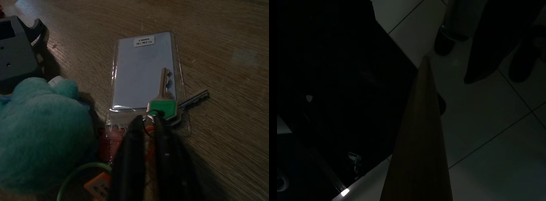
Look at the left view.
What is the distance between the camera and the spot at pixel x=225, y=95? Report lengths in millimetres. 126
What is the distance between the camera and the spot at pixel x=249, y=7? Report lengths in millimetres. 162
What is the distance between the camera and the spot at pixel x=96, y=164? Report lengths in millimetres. 117
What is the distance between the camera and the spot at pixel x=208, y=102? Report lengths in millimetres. 127
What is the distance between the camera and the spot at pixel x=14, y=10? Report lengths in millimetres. 298
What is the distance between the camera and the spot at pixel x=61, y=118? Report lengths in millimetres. 107
